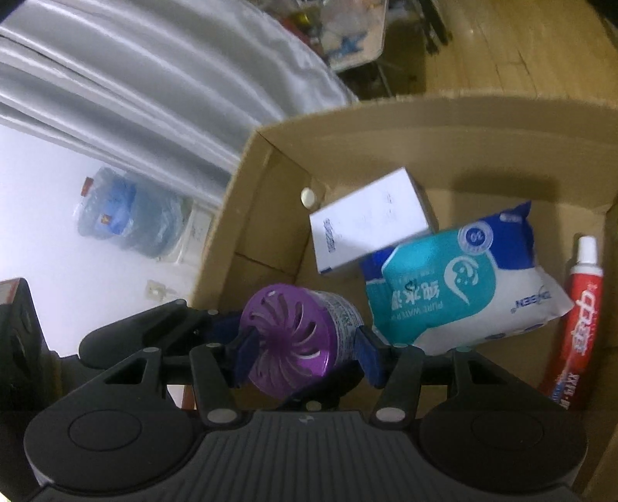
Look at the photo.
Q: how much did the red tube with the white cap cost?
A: can't tell from the photo
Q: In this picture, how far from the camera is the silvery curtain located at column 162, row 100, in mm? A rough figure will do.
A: 409 mm
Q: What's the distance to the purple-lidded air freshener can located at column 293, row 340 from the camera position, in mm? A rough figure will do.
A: 127 mm
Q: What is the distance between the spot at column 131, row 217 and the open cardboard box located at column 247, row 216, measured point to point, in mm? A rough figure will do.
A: 787 mm
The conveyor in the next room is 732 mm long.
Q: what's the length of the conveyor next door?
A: The conveyor is 732 mm long.
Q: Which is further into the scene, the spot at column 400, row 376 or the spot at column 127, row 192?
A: The spot at column 127, row 192
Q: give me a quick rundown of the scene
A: A black gripper is over an open cardboard box, with a purple-topped container between its fingers. The box also holds a white carton, a blue and white packet and a red tube with a white cap. Outside it there's silvery draped fabric, a clear bluish bottle and a wood-look surface in the background.
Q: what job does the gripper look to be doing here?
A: picking or placing items in a box
